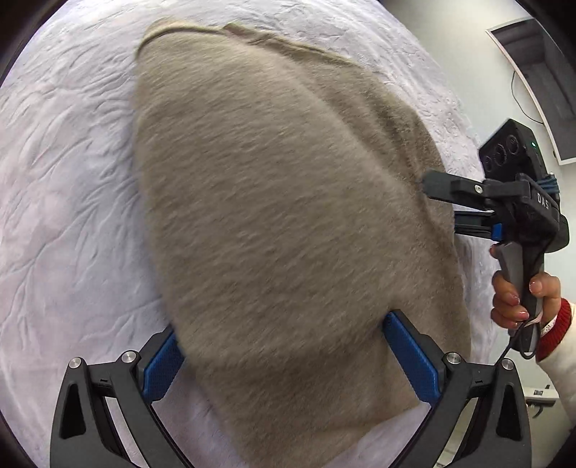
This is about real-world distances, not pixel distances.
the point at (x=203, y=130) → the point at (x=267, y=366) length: 4.4 inches
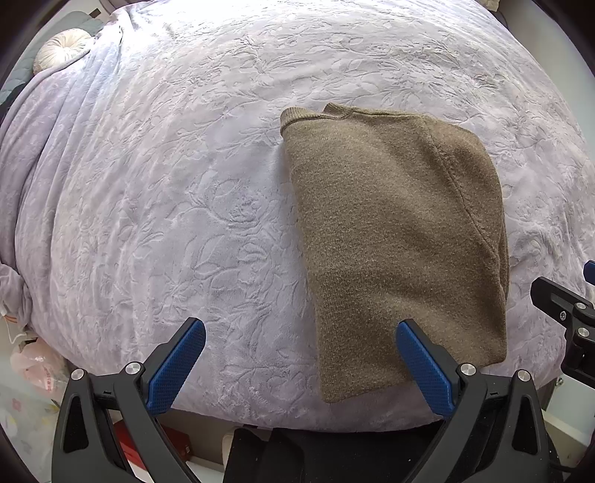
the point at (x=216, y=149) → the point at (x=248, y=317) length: 10.0 inches
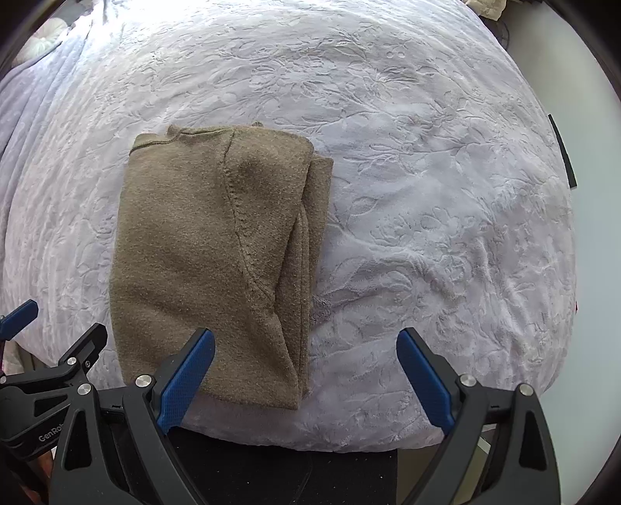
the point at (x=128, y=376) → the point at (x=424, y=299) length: 12.5 inches
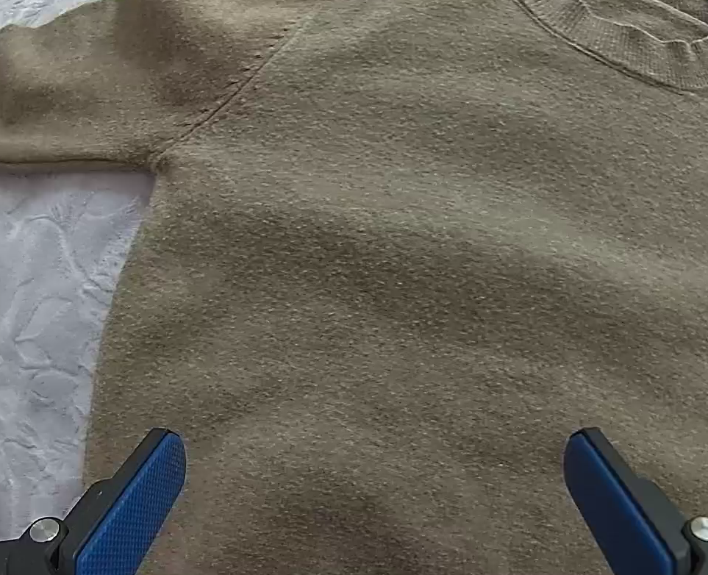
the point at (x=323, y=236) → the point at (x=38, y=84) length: 9.3 inches
